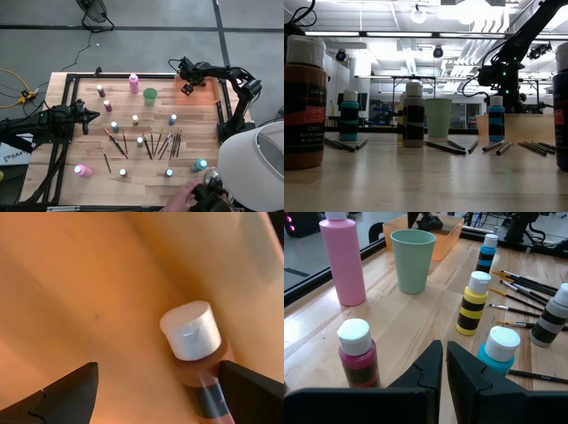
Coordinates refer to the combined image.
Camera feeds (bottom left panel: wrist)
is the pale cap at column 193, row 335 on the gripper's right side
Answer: Yes
